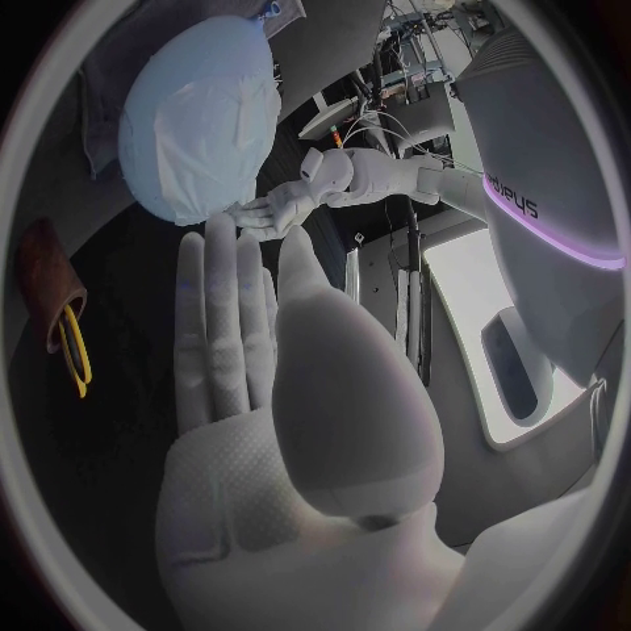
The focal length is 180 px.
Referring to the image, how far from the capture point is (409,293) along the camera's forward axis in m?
0.611

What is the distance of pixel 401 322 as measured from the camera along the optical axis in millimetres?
587

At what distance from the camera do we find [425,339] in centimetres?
50.8
